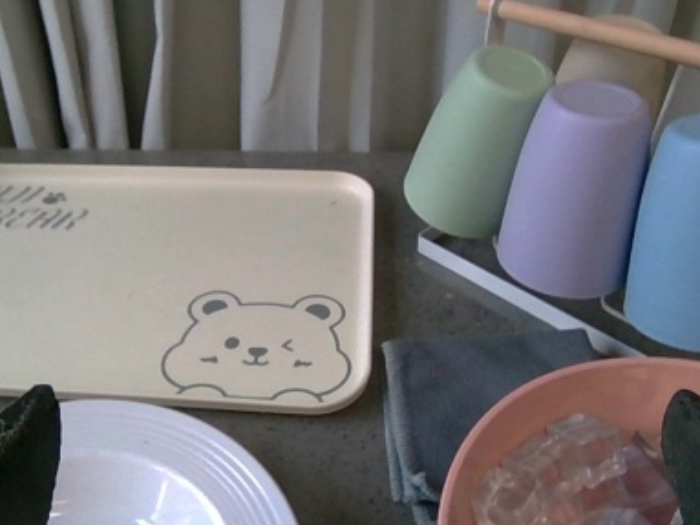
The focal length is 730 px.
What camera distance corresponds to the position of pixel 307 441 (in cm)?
39.1

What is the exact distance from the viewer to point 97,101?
650 mm

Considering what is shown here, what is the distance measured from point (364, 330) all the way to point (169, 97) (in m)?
0.325

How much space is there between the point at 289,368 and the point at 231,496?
4.57 inches

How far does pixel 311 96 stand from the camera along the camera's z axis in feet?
2.082

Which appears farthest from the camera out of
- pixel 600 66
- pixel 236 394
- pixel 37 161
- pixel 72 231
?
pixel 37 161

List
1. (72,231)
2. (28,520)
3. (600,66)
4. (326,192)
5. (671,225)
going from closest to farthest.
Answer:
1. (28,520)
2. (671,225)
3. (600,66)
4. (72,231)
5. (326,192)

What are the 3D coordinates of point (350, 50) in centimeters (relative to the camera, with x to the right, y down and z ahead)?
(0.0, -18.1, 61.9)

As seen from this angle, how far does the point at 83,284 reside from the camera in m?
0.500

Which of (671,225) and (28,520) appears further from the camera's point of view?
(671,225)

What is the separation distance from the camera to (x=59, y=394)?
1.359 ft

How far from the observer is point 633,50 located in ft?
1.423

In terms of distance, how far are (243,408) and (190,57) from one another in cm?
36.1

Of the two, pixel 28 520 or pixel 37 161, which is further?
pixel 37 161

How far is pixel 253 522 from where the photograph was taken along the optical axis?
31.7 centimetres

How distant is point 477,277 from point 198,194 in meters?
0.244

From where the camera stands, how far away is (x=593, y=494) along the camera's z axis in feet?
0.956

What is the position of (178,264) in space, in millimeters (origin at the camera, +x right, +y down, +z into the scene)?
(-125, 1, 522)

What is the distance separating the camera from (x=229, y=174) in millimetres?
615

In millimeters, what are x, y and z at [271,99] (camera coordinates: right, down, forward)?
(-70, -143, 636)

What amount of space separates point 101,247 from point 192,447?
0.797 ft

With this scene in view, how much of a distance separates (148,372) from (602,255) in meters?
0.266
